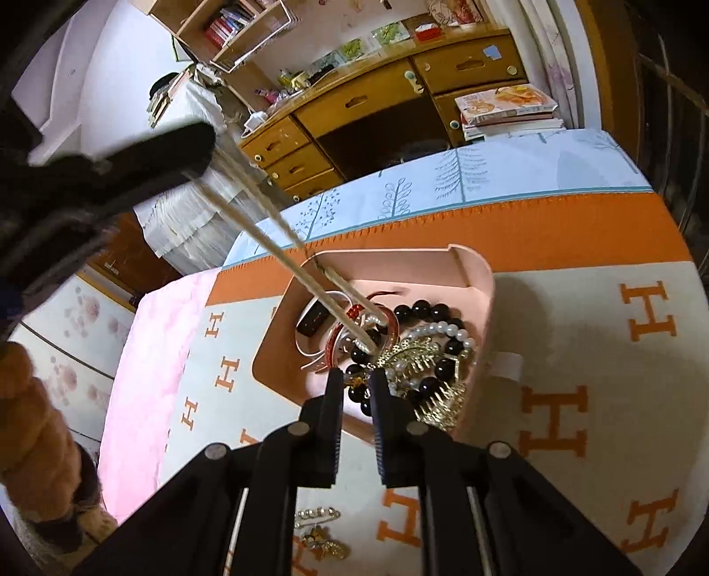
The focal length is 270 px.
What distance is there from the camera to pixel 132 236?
2.360 metres

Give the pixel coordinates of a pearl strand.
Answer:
(448,330)

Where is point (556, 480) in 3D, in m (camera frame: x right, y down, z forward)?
(0.119, 0.103, 0.101)

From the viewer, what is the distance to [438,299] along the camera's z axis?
204 millimetres

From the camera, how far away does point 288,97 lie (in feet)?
3.308

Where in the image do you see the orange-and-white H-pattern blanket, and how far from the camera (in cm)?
(576,346), 13.1 cm

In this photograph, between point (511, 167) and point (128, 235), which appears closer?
point (511, 167)

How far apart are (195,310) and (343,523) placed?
0.843 m

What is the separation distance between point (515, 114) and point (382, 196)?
464mm

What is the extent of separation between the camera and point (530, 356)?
14.8cm

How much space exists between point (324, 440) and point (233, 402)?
0.842ft

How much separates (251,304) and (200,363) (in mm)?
134

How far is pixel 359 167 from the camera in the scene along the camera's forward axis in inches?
45.88

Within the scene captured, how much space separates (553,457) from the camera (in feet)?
0.360

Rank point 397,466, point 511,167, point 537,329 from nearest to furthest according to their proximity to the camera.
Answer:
point 397,466 → point 537,329 → point 511,167

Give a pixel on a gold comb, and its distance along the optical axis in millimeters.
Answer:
(443, 406), 150 millimeters

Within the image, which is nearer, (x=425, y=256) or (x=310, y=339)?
(x=425, y=256)

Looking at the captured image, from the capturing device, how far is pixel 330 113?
0.816m

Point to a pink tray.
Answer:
(477, 283)

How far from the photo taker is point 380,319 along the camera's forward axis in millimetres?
203

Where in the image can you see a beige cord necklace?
[283,257]

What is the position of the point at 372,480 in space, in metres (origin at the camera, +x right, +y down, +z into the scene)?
(0.012, 0.124, 0.164)

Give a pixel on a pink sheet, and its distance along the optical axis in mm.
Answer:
(150, 354), 950 mm
